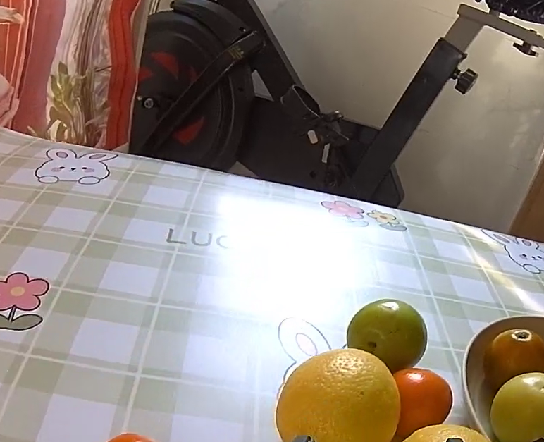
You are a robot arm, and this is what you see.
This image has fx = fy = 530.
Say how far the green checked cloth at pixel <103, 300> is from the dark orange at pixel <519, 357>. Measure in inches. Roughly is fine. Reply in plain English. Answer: I'd say 10 inches.
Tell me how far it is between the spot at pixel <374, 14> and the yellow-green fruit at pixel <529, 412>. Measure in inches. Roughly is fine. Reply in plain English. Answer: 47 inches or so.
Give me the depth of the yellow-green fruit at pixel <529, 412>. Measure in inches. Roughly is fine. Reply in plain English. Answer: 9 inches.
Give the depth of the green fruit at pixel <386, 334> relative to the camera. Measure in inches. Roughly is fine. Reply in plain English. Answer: Estimated at 11 inches.
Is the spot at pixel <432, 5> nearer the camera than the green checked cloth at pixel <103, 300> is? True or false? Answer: False
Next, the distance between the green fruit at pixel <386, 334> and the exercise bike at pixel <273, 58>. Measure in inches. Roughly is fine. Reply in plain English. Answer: The distance is about 36 inches.
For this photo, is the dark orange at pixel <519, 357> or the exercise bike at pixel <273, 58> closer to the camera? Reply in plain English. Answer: The dark orange is closer to the camera.
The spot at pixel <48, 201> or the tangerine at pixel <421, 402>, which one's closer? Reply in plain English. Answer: Closer: the tangerine at pixel <421, 402>
